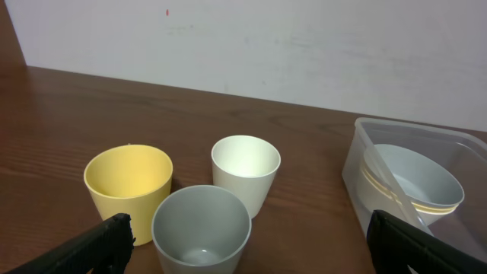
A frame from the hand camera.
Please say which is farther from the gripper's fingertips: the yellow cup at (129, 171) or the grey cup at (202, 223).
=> The yellow cup
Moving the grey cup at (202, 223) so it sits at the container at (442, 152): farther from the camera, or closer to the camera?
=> Farther
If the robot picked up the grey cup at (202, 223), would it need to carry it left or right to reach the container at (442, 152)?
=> Right
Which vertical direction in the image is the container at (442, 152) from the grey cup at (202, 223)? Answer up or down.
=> Up
